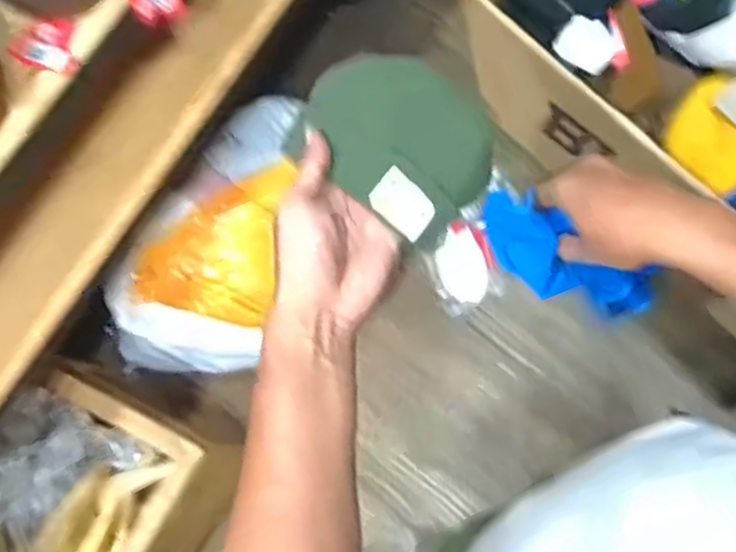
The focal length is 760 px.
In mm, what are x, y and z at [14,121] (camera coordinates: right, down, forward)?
(-349, -163, 883)

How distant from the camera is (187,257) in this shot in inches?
53.49

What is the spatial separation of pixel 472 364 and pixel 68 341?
0.752 m

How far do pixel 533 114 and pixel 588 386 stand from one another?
0.683 meters

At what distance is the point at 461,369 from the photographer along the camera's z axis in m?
1.563

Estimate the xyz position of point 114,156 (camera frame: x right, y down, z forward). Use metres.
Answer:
(-0.335, -0.170, 1.161)

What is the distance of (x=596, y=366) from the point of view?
1.473 metres

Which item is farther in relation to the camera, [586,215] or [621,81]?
[621,81]

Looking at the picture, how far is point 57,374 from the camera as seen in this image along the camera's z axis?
4.577ft

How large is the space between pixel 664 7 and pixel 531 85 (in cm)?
22.3

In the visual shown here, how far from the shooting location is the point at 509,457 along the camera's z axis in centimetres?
152.4

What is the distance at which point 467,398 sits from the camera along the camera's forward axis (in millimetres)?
1552

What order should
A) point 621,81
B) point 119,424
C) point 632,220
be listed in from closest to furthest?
point 632,220 → point 621,81 → point 119,424

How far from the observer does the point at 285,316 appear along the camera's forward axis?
51.1cm

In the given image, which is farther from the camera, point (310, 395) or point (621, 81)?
point (621, 81)

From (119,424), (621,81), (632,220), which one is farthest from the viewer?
(119,424)

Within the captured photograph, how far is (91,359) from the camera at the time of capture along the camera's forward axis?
1629mm

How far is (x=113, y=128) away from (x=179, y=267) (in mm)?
282

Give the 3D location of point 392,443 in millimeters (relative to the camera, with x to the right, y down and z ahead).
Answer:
(61, 327, 1547)

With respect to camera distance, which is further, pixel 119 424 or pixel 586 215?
pixel 119 424

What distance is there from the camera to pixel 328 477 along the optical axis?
0.488 meters

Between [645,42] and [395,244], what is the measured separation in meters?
0.549

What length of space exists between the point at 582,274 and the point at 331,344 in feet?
0.661
